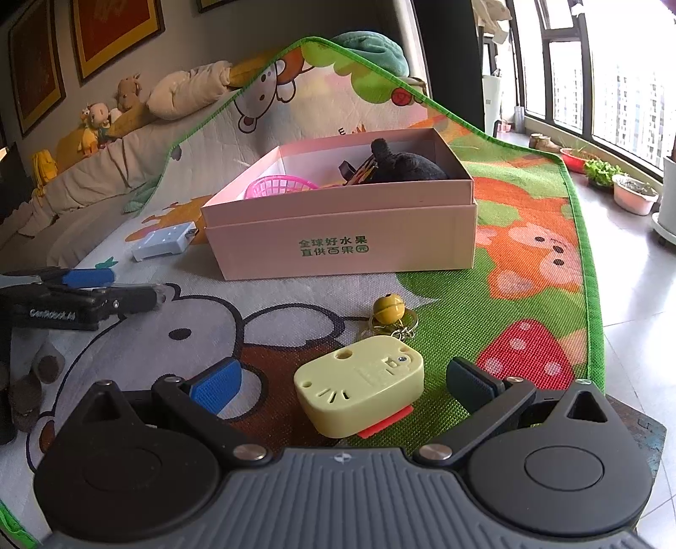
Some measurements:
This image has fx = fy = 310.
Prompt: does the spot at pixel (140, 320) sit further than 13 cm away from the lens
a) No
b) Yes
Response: b

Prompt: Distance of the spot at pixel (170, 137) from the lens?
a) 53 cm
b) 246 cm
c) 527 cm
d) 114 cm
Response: d

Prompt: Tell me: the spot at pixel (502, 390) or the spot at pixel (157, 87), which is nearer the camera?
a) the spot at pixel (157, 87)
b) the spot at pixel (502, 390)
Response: b

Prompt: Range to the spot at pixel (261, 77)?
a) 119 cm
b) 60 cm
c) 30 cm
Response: b

